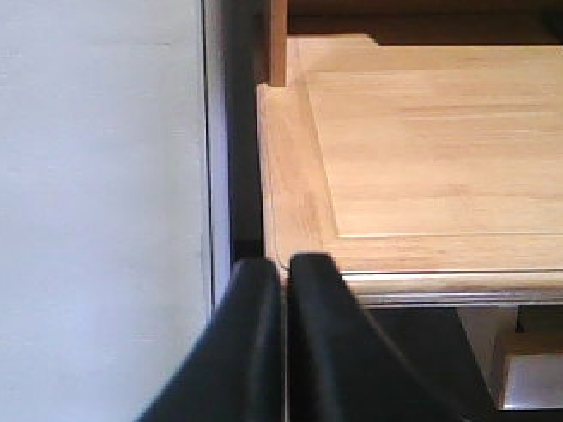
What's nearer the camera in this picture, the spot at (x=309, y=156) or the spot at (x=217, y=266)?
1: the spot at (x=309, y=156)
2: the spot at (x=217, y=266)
1

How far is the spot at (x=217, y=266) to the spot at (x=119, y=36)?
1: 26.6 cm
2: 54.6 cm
1

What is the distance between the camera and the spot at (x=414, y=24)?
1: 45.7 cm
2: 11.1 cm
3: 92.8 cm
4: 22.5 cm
3

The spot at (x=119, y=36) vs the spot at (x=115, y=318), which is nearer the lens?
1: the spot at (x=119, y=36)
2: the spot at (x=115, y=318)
1

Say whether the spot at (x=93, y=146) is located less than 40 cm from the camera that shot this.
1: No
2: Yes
1

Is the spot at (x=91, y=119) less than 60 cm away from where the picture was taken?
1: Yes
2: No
2

